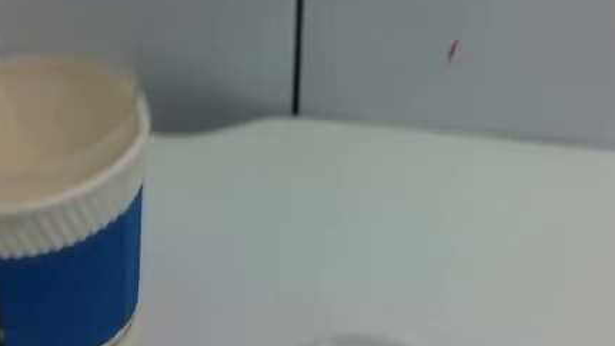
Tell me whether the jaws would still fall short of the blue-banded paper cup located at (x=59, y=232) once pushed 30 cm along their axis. no
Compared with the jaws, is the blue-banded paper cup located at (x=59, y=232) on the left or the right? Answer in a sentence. Measured against the claw, the blue-banded paper cup located at (x=59, y=232) lies left.
